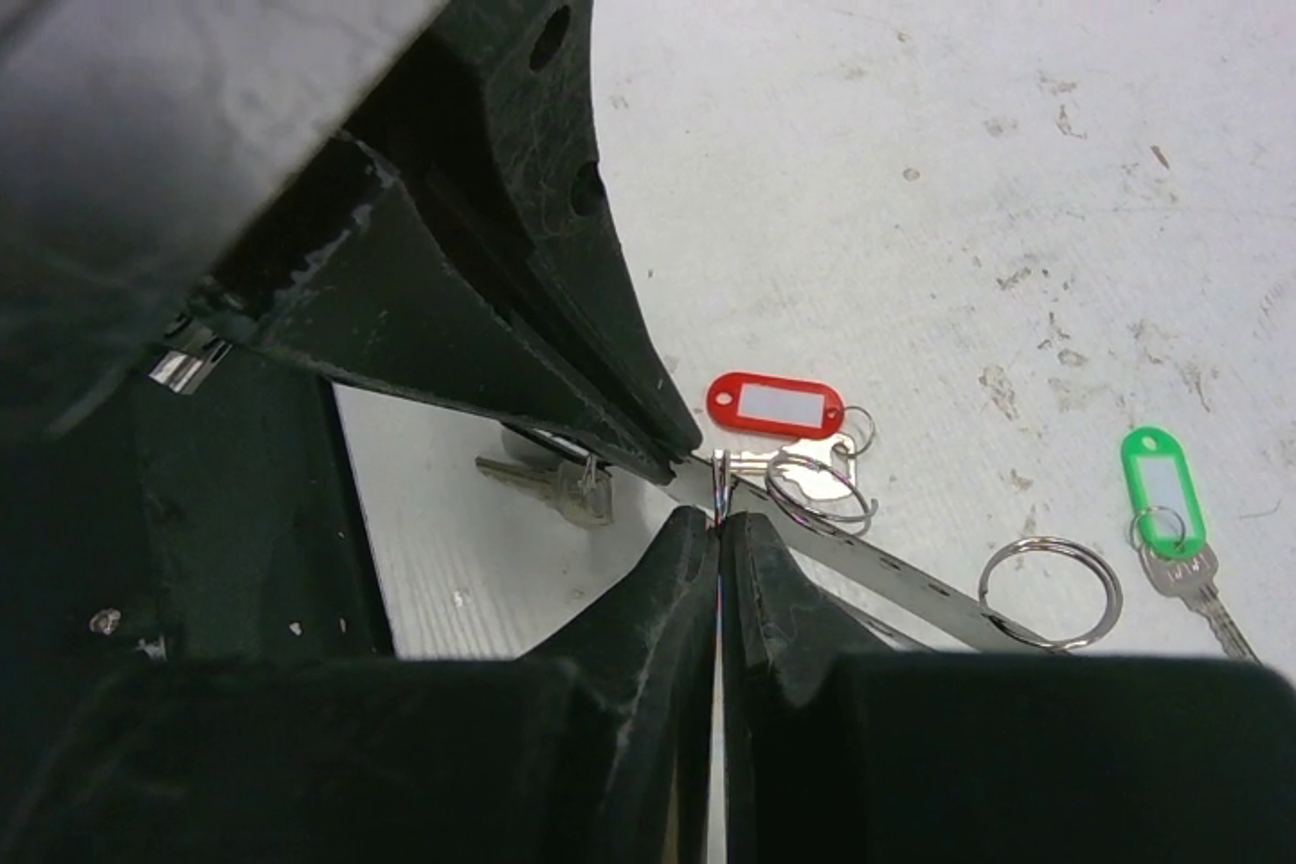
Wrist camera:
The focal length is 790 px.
In real life, the red-tagged key at 758,404 is about 4.9 cm long.
Measured along its longest side, the green tag at 1170,526 is about 4.8 cm.
Measured from the camera, the untagged silver key at 573,486 is 26.7 cm away.
In reality, the red-tagged key at 758,404 is 2.2 cm wide.
The green tag at 1170,526 and the untagged silver key at 573,486 sit about 20.6 cm from each other.
